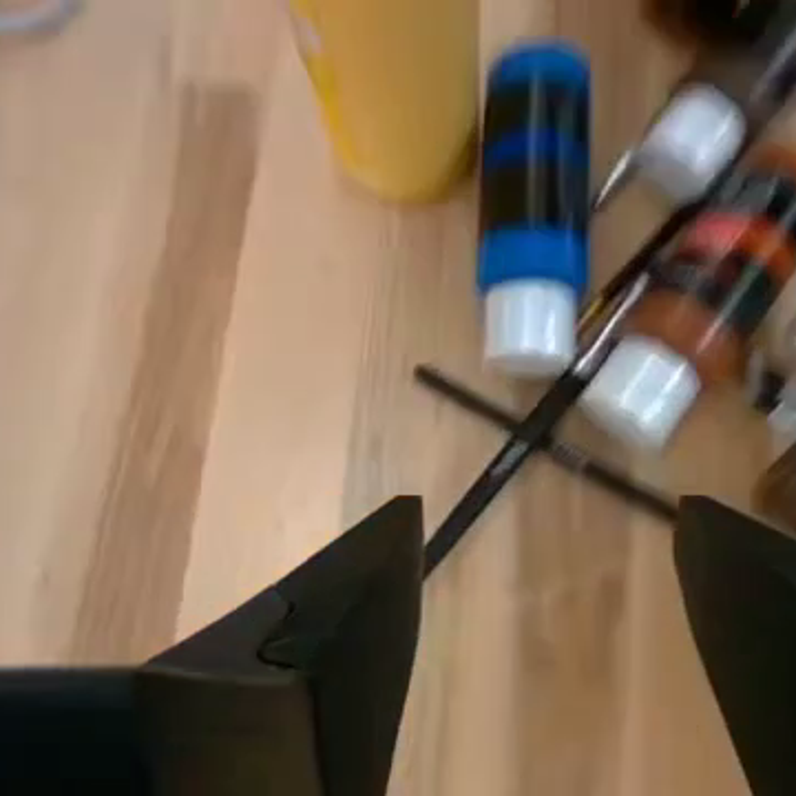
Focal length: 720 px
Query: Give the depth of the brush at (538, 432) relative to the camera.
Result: approximately 21.3 cm
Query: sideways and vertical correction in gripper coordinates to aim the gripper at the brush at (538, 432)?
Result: right: 0.4 cm, down: 2.5 cm
